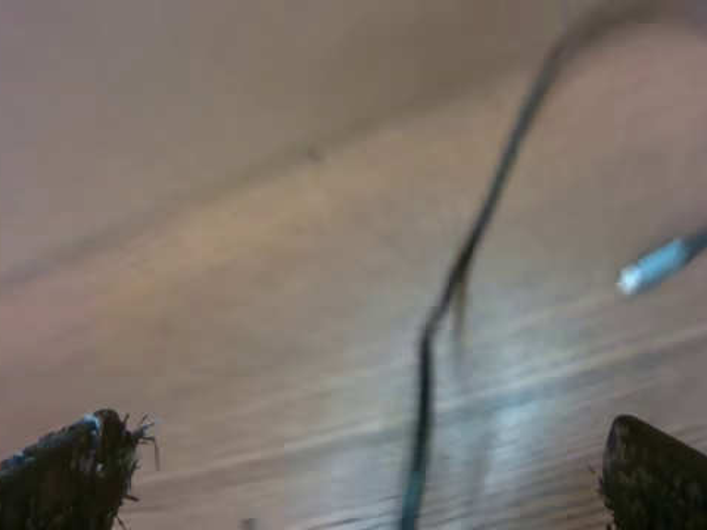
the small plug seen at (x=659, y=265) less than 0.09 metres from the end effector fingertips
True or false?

False.

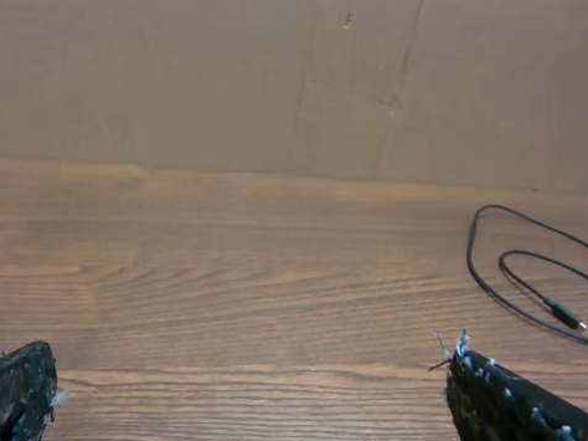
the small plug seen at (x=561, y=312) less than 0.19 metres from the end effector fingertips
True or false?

False.

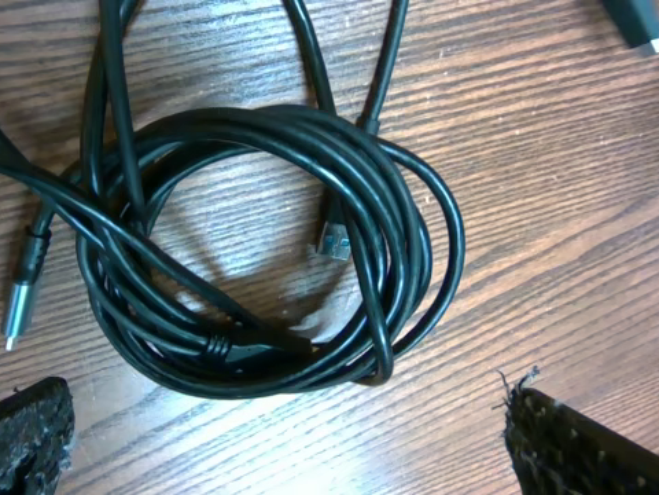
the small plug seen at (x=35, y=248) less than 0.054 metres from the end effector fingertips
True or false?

False.

